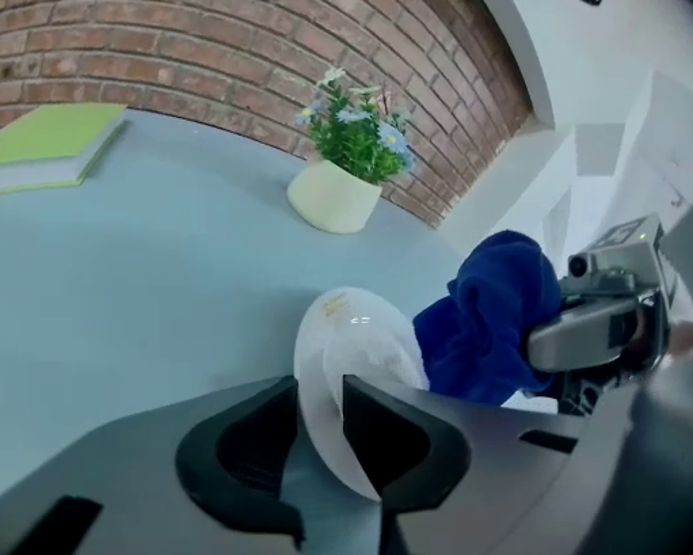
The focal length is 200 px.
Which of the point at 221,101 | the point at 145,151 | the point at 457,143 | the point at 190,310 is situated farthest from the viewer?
the point at 457,143

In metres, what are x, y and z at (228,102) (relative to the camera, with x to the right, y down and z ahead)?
(-0.241, -0.379, 0.314)

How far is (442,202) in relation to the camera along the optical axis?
2.664 feet

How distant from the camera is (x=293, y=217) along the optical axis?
0.25 metres

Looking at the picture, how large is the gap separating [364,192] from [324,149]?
0.230 feet

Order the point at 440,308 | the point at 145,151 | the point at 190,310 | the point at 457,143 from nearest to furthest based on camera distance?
1. the point at 190,310
2. the point at 440,308
3. the point at 145,151
4. the point at 457,143

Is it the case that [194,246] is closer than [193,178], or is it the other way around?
[194,246]

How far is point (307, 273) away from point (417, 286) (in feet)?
0.64

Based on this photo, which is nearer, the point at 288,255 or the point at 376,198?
the point at 288,255

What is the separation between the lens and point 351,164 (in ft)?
0.71

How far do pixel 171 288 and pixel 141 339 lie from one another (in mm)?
40

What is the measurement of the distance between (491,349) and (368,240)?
0.26m

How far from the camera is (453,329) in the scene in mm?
124

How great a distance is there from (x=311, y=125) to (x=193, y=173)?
0.510ft

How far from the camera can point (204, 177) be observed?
20.1cm

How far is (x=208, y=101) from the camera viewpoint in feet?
0.96

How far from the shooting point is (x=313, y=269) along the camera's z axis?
0.20 meters

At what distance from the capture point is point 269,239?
0.19 metres

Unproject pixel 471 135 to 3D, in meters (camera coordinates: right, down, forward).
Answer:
(0.452, -0.495, 0.593)

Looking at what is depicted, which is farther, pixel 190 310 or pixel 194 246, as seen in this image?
pixel 194 246

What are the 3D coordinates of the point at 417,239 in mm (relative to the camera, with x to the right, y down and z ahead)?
(188, -100, 534)

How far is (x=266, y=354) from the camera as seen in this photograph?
0.12m
